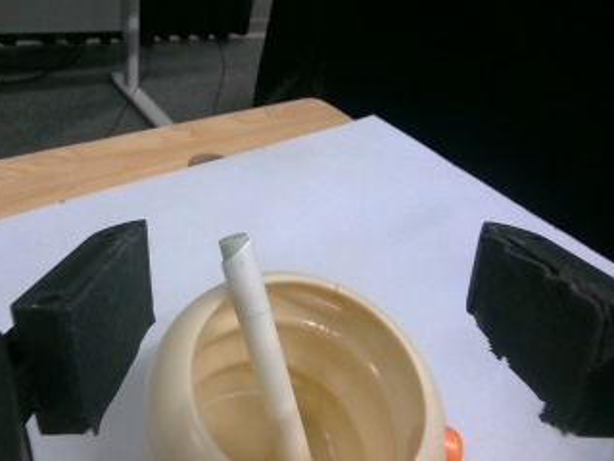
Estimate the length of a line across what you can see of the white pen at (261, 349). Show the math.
Actual size ≈ 1.1 cm
Edge pixels: (250, 353), (280, 344)
Size in the image = √((280 − 250)² + (353 − 344)²) = 31 px
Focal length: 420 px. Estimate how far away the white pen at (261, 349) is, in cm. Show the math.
Distance = focal length × actual size ÷ size in the image = 420 × 1.1 ÷ 31 = 14.9 cm
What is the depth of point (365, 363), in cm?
17.3
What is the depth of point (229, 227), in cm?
33.0
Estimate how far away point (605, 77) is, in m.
0.76
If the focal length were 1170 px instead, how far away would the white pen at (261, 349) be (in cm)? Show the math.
Distance = focal length × actual size ÷ size in the image = 1170 × 1.1 ÷ 31 = 41.5 cm
